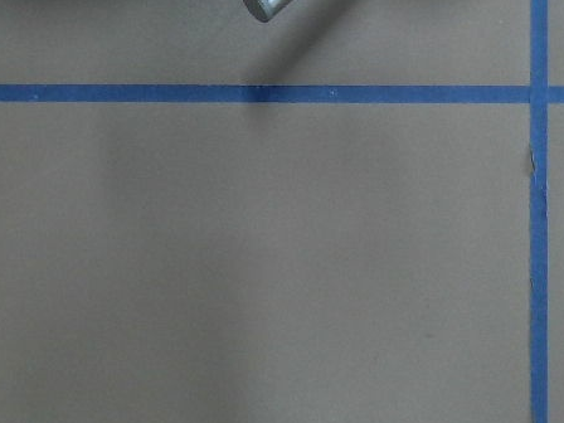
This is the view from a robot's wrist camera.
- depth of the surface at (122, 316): 328 millimeters
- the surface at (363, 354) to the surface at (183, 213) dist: 130 millimeters
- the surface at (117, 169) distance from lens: 330 millimeters
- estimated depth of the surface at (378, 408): 330 millimeters
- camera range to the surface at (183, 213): 331 millimeters
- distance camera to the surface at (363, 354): 331 millimeters
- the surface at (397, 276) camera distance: 333 millimeters
